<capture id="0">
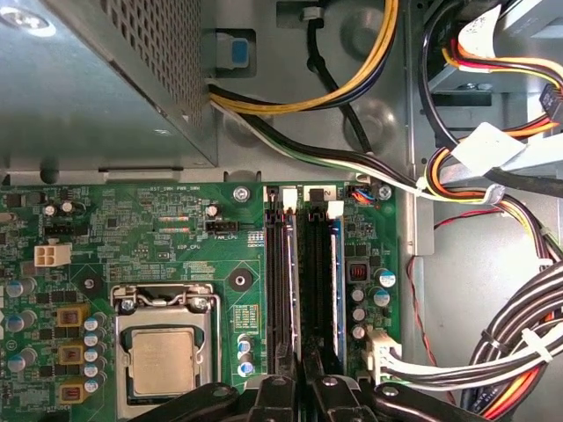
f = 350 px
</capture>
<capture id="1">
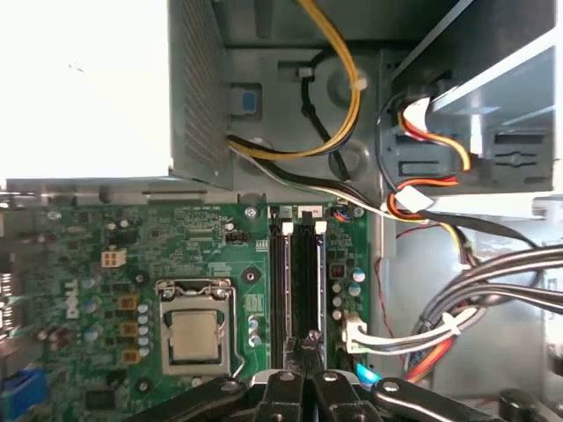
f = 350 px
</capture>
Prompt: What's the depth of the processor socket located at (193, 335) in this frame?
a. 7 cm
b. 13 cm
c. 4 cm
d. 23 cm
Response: d.

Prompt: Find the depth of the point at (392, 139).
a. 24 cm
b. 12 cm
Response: a.

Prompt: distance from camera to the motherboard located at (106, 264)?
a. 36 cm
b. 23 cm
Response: b.

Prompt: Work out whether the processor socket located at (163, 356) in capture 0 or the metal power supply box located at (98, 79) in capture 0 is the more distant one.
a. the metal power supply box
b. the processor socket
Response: b.

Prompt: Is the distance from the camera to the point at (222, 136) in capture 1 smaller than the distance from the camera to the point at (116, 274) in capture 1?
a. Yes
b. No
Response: a.

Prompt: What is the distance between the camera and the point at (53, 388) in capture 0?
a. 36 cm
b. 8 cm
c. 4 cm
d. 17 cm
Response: d.

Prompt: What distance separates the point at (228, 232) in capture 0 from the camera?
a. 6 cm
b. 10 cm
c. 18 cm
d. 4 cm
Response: c.

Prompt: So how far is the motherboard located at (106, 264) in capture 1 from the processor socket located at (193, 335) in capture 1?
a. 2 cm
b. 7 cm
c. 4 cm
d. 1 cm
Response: b.

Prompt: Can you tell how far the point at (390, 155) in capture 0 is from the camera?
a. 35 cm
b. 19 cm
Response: b.

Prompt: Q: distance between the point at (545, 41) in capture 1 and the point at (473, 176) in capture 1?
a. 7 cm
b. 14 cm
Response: a.

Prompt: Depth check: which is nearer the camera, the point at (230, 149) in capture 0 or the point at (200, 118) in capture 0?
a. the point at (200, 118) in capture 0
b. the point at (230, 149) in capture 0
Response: a.

